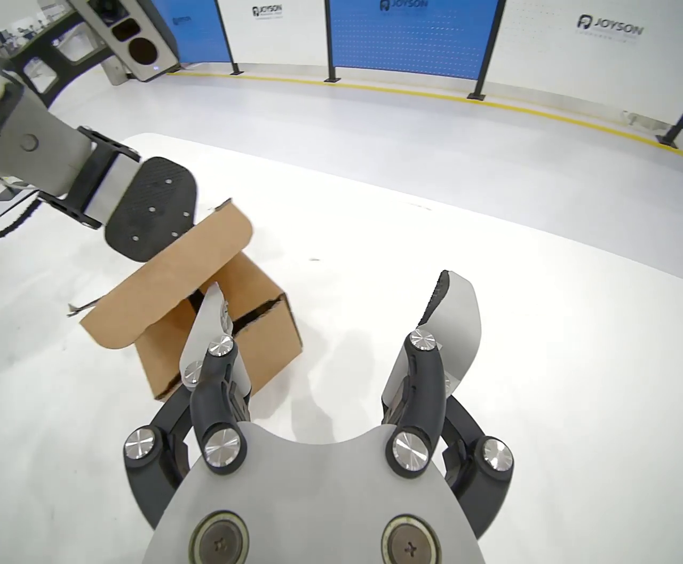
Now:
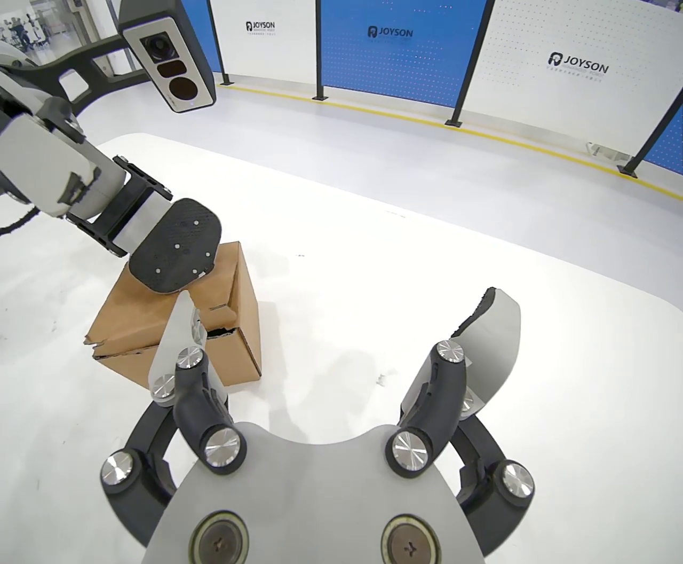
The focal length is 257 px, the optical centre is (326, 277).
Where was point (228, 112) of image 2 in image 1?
[237, 103]
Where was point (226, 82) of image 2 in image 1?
[236, 72]
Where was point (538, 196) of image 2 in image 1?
[571, 171]
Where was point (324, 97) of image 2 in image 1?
[337, 79]
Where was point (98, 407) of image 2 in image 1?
[103, 418]
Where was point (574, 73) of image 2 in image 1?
[605, 37]
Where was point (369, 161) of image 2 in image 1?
[386, 143]
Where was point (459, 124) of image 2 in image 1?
[482, 97]
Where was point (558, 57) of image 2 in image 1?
[587, 20]
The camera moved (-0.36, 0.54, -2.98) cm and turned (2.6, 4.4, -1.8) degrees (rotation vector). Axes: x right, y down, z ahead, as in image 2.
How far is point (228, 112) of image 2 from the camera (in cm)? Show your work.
In image 1: (237, 103)
Lens distortion: small
With the camera's turn undone = (237, 103) rotated by (-2.6, -4.4, 1.8) degrees = (223, 112)
Parallax in x = 223 - 228 = -5 px, too small to triangulate
Estimated depth ≈ 248.8 cm
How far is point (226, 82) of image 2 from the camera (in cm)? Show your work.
In image 1: (236, 72)
Lens distortion: too large to triangulate
Estimated depth ≈ 310.6 cm
